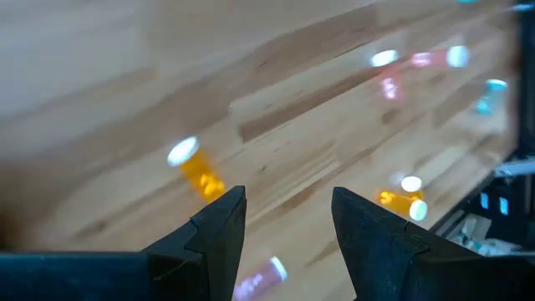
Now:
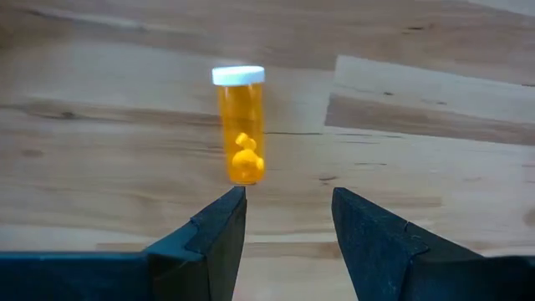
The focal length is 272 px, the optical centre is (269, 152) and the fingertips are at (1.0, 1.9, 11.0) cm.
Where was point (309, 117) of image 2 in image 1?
[234, 144]
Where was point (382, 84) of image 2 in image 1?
[262, 102]
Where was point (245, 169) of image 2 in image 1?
[216, 195]
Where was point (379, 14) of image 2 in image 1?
[238, 70]
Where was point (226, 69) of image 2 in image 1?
[175, 151]
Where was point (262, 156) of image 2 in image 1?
[221, 180]
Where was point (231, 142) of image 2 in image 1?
[199, 184]
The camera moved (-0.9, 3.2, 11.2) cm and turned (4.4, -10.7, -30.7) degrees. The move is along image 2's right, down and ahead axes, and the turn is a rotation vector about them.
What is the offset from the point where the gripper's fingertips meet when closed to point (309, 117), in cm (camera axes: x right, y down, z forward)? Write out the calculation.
In image 1: (234, 144)
Lens distortion: small
With the camera's turn undone = (234, 144) rotated by (-4.4, 10.7, 30.7) degrees = (286, 161)
Parallax in y = 161 − 117 = 44 px
Pixels from centre = 161 − 152 = 9 px
Depth = (focal length × move down − pixels from centre × move ahead) ÷ parallax = (272 × 3.2 − 9 × 11.2) ÷ 44 = (870.4 − 100.8) ÷ 44 = 769.6 ÷ 44 = 17.5 cm
Right of the camera = (x − centre x) × depth ÷ focal length = (309 − 269) × 17.5 ÷ 272 = 2.6 cm
Down from the camera = (y − centre y) × depth ÷ focal length = (117 − 152) × 17.5 ÷ 272 = -2.3 cm
From the fingertips = (right, down, depth) − fingertips = (2.6, -2.3, 17.5) − (1.0, 1.9, 11.0) = (1.6, -4.2, 6.5) cm
If I closed now, would that point be between the fingertips? no
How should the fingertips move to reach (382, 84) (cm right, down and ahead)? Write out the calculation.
In image 1: (262, 102)
Lens distortion: small
With the camera's turn undone = (262, 102) rotated by (-4.4, 10.7, 30.7) degrees = (332, 138)
Parallax in y = 138 − 84 = 54 px
Pixels from centre = 138 − 152 = -14 px
Depth = (focal length × move down − pixels from centre × move ahead) ÷ parallax = (272 × 3.2 − (-14) × 11.2) ÷ 54 = (870.4 − (-156.8)) ÷ 54 = 1027.2 ÷ 54 = 19.0 cm
Right of the camera = (x − centre x) × depth ÷ focal length = (382 − 269) × 19.0 ÷ 272 = 7.9 cm
Down from the camera = (y − centre y) × depth ÷ focal length = (84 − 152) × 19.0 ÷ 272 = -4.8 cm
From the fingertips = (right, down, depth) − fingertips = (7.9, -4.8, 19.0) − (1.0, 1.9, 11.0) = (6.9, -6.7, 8.0) cm
If I closed now, would that point be between the fingertips? no
